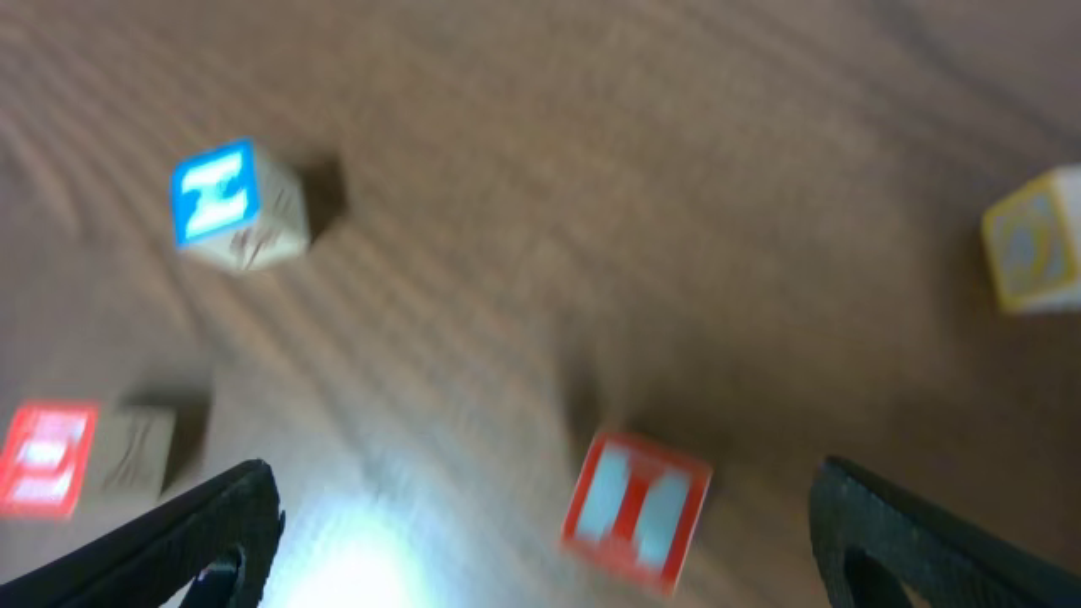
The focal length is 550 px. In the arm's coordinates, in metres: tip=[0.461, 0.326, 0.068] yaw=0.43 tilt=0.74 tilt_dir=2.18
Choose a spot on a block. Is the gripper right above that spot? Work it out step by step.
Block: pixel (644, 482)
Spot straight below the gripper: (563, 493)
Gap right in the picture ≈ 0.020 m
Gap up in the picture ≈ 0.003 m
Picture right, in the arm's axes = (cos(yaw), sin(yaw)) = (cos(0.43), sin(0.43)) = (0.909, 0.417)
Picture up, in the arm's axes = (-sin(yaw), cos(yaw)) = (-0.417, 0.909)
Move = gap right × picture right + gap up × picture up = 0.020 × (0.909, 0.417) + 0.003 × (-0.417, 0.909) = (0.017, 0.011) m
New position = tip + move = (0.461, 0.326) + (0.017, 0.011) = (0.478, 0.337) m
Distance to move = √(0.017² + 0.011²) = 0.02025 m
Lined up (within 0.02 m)? 0.02025 ≥ 0.02, so no
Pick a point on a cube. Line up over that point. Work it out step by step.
Cube: pixel (239, 195)
Spot straight below the gripper: (563, 493)
Gap right in the picture ≈ -0.103 m
Gap up in the picture ≈ 0.089 m
Picture right, in the arm's axes = (cos(yaw), sin(yaw)) = (cos(0.43), sin(0.43)) = (0.909, 0.417)
Picture up, in the arm's axes = (-sin(yaw), cos(yaw)) = (-0.417, 0.909)
Move = gap right × picture right + gap up × picture up = -0.103 × (0.909, 0.417) + 0.089 × (-0.417, 0.909) = (-0.131, 0.038) m
New position = tip + move = (0.461, 0.326) + (-0.131, 0.038) = (0.330, 0.364) m
Distance to move = √((-0.131)² + 0.038²) = 0.136 m
Lined up already (within 0.02 m)? 0.136 ≥ 0.02, so no
